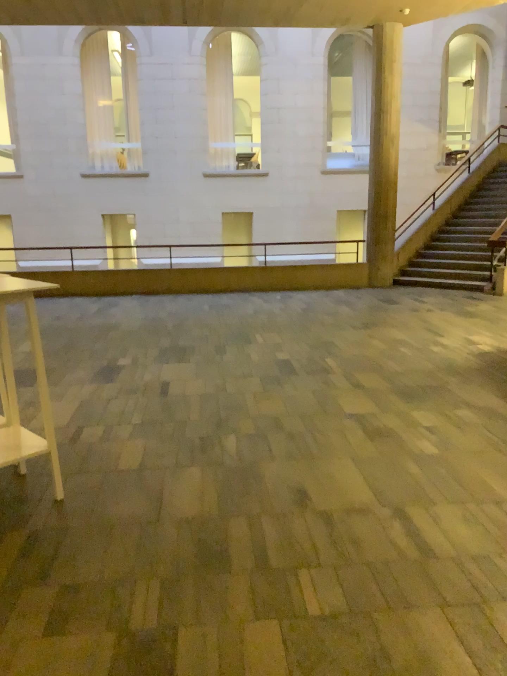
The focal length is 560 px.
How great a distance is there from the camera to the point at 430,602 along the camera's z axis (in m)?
2.23

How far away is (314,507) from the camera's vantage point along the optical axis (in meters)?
2.96

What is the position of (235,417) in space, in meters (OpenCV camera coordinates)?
(-0.13, 0.65, 4.22)

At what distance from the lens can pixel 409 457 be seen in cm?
352

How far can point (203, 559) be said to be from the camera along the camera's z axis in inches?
99.5

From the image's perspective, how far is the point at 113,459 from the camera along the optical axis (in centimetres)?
354

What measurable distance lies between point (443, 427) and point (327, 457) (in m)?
0.98

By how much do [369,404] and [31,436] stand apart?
8.20ft

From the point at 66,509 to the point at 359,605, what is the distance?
5.19ft

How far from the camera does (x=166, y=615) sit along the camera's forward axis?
7.16ft

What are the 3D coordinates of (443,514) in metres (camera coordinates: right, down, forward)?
(0.97, 0.93, 2.86)

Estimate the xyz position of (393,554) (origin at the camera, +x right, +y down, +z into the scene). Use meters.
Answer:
(0.63, 1.01, 2.54)

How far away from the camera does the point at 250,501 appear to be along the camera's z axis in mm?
3023

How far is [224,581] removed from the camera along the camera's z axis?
7.81 ft

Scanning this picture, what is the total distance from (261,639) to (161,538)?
0.79m

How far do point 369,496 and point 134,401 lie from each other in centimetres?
221

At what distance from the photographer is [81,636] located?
2.08 meters
